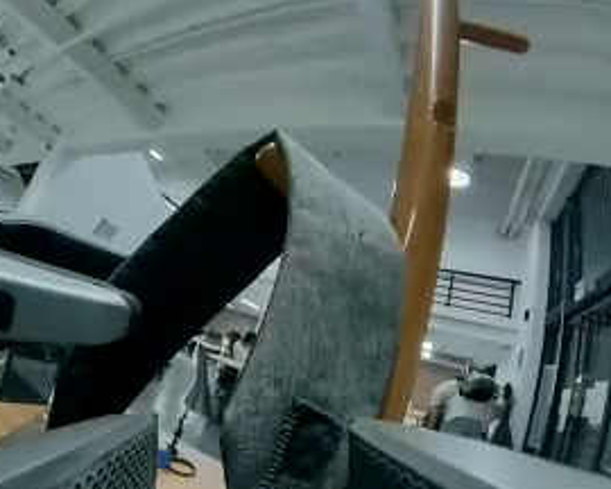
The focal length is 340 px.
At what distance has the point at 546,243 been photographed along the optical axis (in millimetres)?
5221

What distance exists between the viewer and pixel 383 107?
1.922 m

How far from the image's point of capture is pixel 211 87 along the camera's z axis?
2.254 metres

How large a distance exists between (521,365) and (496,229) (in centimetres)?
253.8

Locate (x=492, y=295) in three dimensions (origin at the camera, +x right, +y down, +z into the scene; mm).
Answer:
(3428, 894, 5961)

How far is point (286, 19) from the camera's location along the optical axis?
5.272ft

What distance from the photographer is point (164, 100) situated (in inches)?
98.60

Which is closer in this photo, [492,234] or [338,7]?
[338,7]

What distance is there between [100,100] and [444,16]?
3.238 metres

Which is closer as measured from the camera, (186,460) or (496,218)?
(186,460)

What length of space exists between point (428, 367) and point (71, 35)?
22.826ft

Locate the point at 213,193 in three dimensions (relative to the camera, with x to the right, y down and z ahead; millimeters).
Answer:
(-47, -27, 172)

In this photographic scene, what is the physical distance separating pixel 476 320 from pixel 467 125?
5136 millimetres

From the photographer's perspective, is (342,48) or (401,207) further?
(342,48)

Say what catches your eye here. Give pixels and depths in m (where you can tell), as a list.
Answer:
- buckled strap (324,286)
- rack pole (431,123): 0.197 m

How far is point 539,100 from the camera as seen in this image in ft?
5.377

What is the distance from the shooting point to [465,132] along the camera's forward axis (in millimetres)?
1797

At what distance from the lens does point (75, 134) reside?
311.4 centimetres
